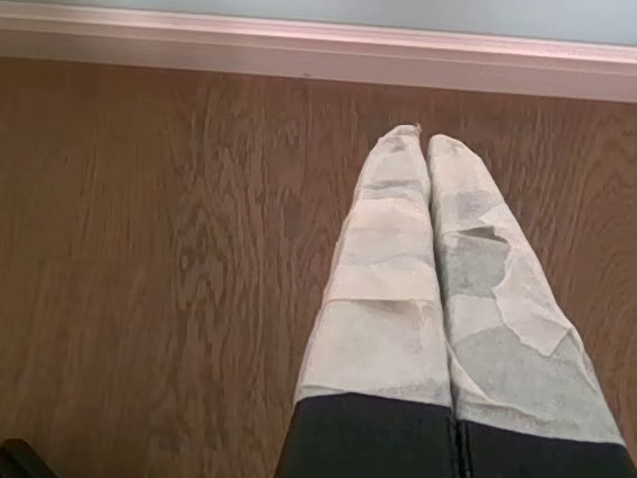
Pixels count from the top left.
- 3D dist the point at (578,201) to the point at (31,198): 58.2 cm
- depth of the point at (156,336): 73.6 cm
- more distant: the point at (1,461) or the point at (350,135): The point at (350,135)
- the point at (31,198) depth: 77.6 cm
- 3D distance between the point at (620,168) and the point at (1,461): 65.1 cm
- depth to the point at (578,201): 77.4 cm
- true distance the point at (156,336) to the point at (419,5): 41.5 cm
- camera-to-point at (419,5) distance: 69.0 cm
